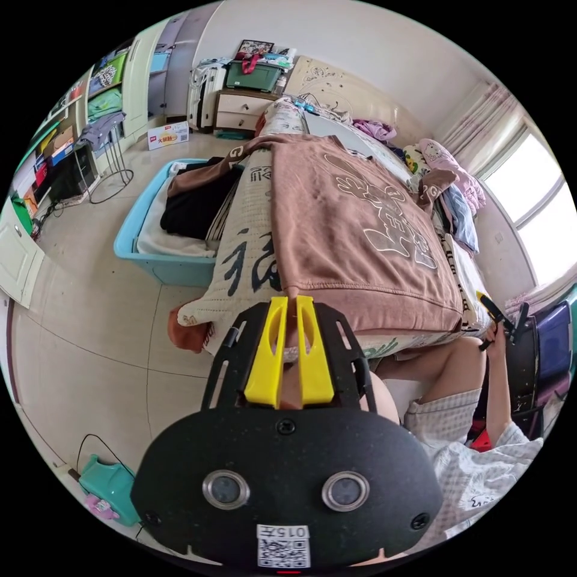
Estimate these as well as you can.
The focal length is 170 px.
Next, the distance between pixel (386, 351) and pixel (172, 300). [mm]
808 millimetres.
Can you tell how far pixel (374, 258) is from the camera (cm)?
27.8 centimetres.
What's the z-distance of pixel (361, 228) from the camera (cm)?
31.1 centimetres.
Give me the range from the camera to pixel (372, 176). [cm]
51.3 centimetres.
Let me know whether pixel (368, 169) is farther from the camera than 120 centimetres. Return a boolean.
False
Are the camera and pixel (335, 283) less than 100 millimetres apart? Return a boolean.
False
